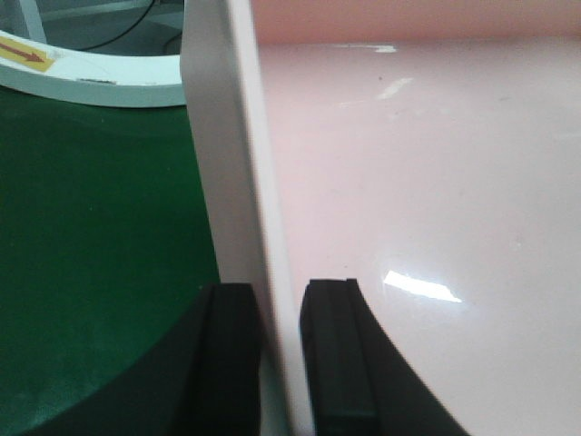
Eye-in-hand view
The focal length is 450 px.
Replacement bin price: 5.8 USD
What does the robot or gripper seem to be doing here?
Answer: It seems to be gripping the rim of a container.
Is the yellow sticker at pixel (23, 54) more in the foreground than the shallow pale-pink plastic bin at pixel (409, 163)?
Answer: no
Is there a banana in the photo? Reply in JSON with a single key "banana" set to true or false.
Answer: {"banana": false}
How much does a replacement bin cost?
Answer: A replacement bin costs 5.8 USD.
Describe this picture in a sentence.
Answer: A close-up shows black gripper fingers on either side of the wall of a shiny pale-pink container, with a dark green surface to the left and part of a white curved object behind.
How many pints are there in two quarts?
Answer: Four pints
